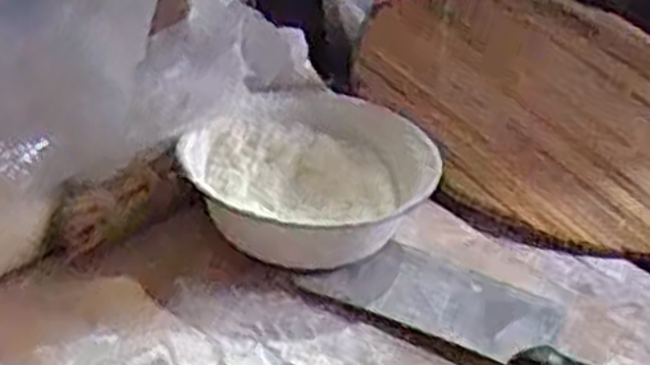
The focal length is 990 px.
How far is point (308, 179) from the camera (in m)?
0.674
